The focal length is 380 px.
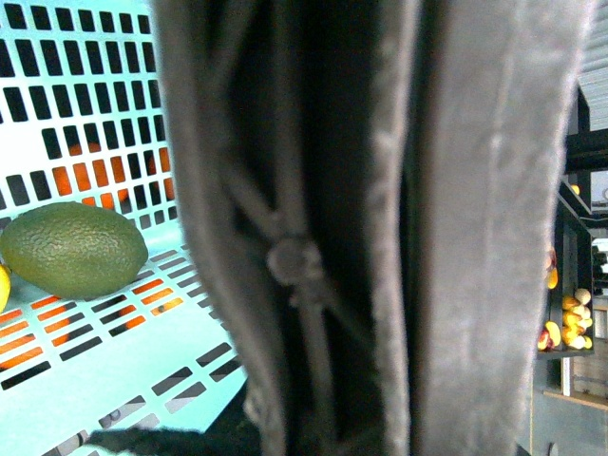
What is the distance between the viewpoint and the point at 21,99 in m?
0.236

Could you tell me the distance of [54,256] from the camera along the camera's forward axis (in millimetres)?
239

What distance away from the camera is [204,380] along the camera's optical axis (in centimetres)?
22.3

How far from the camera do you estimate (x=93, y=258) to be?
24.9 cm

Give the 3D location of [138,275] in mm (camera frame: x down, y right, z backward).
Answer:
(33, -129, -296)

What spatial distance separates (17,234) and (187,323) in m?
0.119

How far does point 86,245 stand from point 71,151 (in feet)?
0.241

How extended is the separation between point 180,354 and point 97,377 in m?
0.048

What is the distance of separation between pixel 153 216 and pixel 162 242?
0.024 m

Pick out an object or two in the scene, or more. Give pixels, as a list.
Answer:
- close handle (380, 229)

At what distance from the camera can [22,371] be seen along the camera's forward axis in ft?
0.725

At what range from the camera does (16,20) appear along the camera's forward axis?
0.734 ft

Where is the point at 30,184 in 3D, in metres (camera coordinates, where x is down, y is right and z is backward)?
(-0.034, -0.188, -0.259)

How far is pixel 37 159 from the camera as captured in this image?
0.837ft

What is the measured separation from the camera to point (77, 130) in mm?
265
